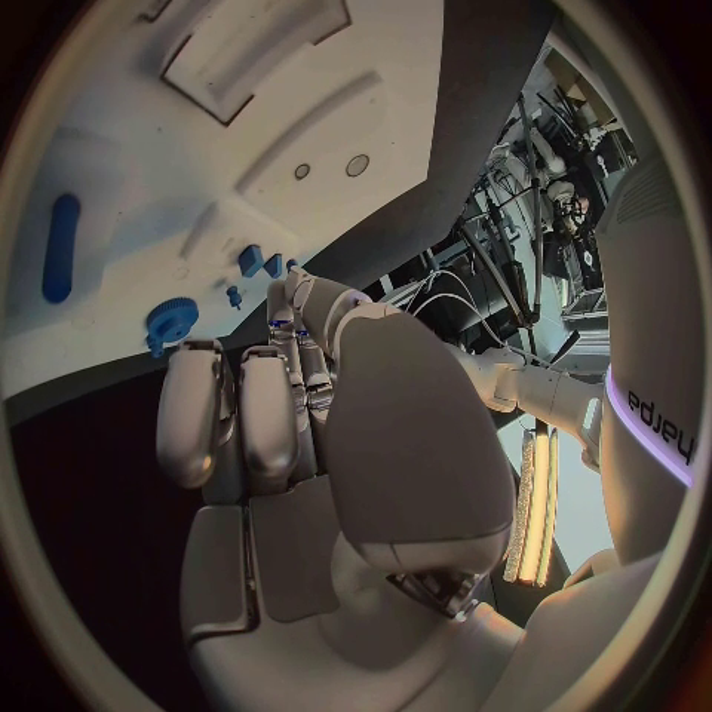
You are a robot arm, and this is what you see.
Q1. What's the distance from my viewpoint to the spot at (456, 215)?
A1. about 40.9 cm

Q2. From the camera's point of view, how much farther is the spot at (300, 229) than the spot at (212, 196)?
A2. about 8.9 cm

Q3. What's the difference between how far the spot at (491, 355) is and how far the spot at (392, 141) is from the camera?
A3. about 24.8 cm

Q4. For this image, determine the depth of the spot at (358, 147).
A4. about 12.4 cm

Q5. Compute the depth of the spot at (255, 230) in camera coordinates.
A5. about 15.4 cm

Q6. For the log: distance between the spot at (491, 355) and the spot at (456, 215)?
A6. about 28.5 cm

